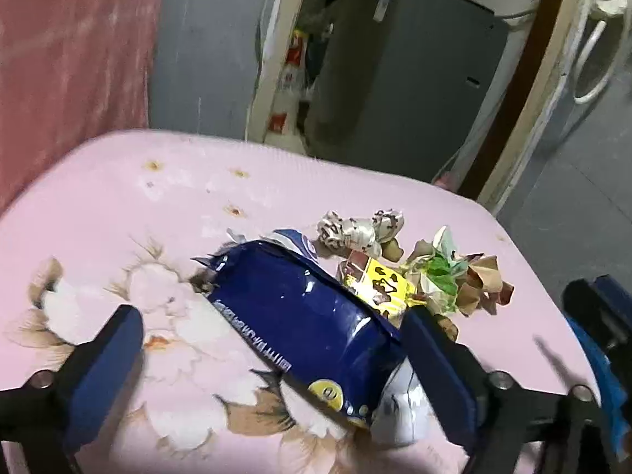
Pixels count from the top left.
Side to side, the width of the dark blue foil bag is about 4.5 centimetres.
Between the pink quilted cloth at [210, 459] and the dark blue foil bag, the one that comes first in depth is the pink quilted cloth.
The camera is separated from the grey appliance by 91.0 centimetres.
